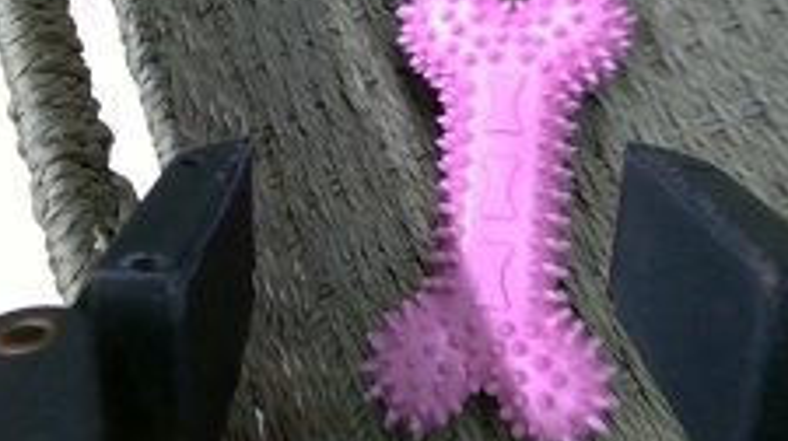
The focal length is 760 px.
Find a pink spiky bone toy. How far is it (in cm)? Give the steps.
Pixel: (506, 201)
Endpoints: (491, 398), (509, 3)
Span in the image = √((509 - 491)² + (398 - 3)²) = 395 px
Physical span ≈ 9.4 cm
Depth = focal length × physical span / span in the image = 760 × 9.4 / 395 = 18.1 cm
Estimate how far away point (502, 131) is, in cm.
18.0
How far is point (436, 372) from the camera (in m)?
0.174
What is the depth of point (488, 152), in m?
0.180
